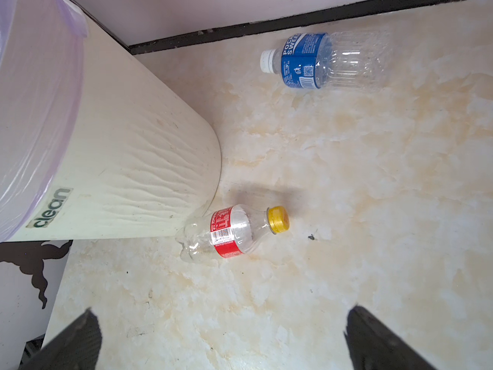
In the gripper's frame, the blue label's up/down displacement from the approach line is 7.3 cm up.
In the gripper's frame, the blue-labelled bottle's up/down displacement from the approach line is 6.4 cm up.
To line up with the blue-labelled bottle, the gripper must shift right.
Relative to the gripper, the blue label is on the right.
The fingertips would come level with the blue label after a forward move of 28.7 cm.
